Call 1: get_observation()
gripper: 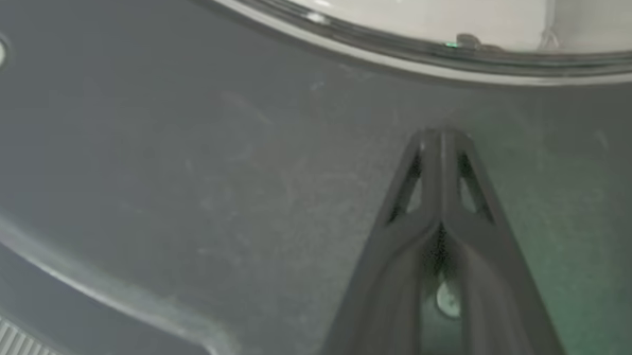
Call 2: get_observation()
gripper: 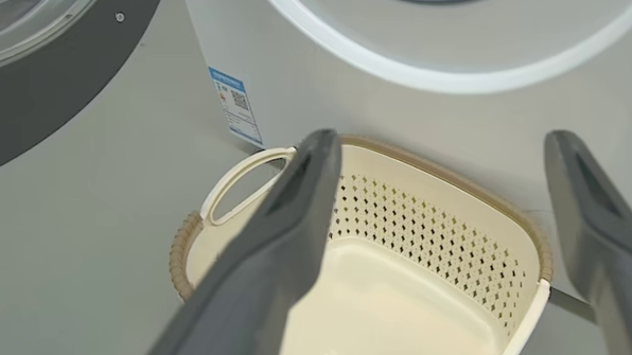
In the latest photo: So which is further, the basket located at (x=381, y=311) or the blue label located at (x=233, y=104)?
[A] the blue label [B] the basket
A
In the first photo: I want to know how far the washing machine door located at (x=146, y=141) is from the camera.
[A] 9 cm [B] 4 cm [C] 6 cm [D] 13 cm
D
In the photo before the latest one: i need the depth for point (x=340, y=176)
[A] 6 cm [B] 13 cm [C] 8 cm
B
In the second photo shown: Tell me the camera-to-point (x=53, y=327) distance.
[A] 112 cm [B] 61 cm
B
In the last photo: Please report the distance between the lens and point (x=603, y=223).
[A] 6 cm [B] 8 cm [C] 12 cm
B
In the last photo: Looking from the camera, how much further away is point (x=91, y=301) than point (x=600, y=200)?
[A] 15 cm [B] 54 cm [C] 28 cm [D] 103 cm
B
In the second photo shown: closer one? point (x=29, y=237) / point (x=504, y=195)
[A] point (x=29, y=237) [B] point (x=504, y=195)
B
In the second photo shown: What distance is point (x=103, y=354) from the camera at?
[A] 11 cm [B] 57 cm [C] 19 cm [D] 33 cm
B
